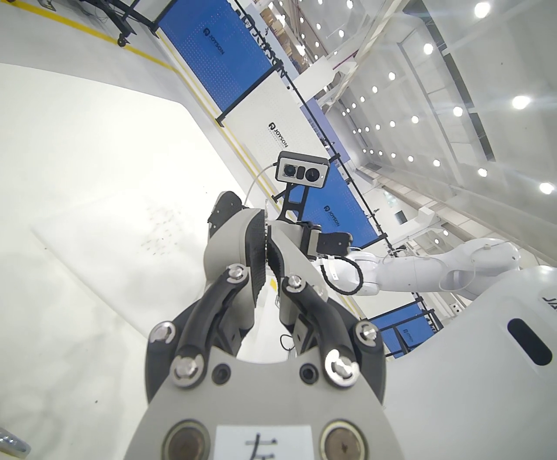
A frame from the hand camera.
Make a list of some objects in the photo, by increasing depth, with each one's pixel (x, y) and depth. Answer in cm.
silver metal object: [340, 440], 4.7 cm
silver metal object: [184, 371], 5.7 cm
silver metal object: [343, 372], 5.8 cm
silver metal object: [366, 333], 7.4 cm
silver metal object: [165, 331], 7.4 cm
silver metal object: [296, 284], 8.9 cm
silver metal object: [237, 272], 9.2 cm
blue partition panel: [211, 38], 258.4 cm
blue partition panel: [415, 331], 262.3 cm
white partition panel: [269, 122], 287.5 cm
blue partition panel: [333, 207], 315.2 cm

